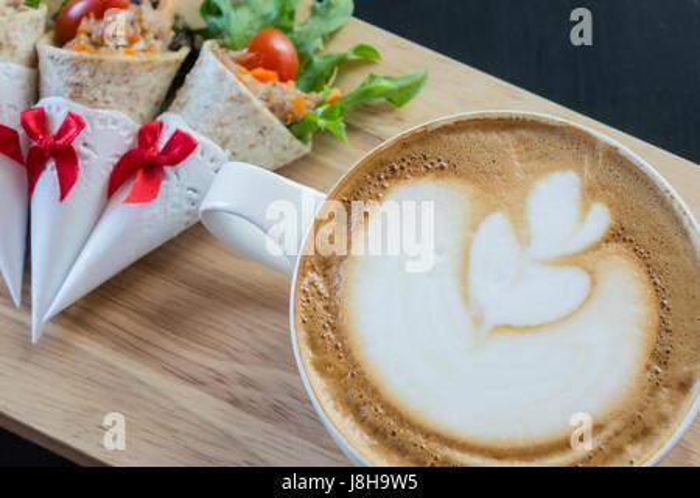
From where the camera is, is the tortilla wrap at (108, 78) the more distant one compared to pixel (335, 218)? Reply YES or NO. YES
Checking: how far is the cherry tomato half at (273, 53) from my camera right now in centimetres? Approximately 34.7 centimetres.
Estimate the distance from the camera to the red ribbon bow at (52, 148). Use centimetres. I'd estimate 32.9 centimetres.
